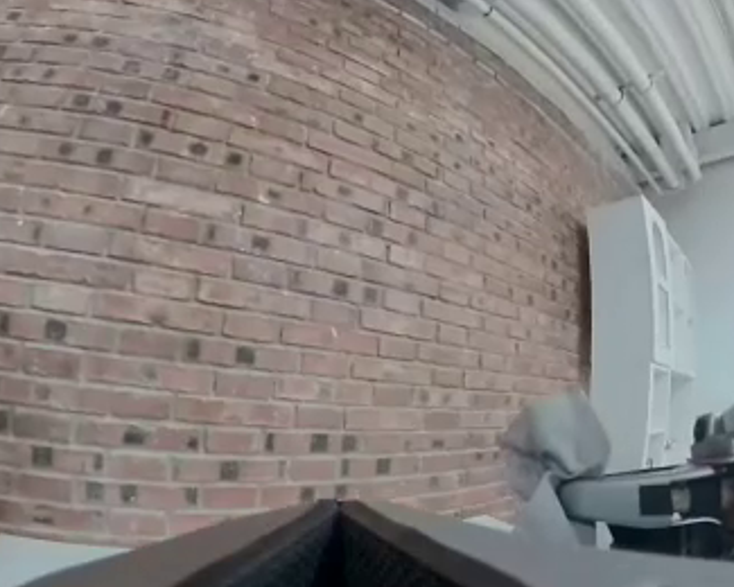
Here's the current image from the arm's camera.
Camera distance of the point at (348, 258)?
80.6 centimetres or so.

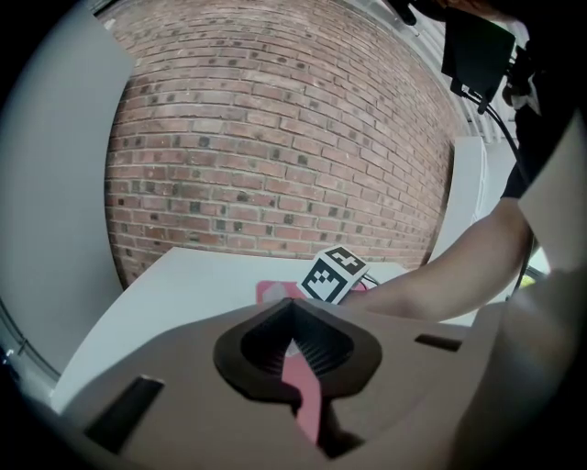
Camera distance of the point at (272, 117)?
40.8 centimetres or so.

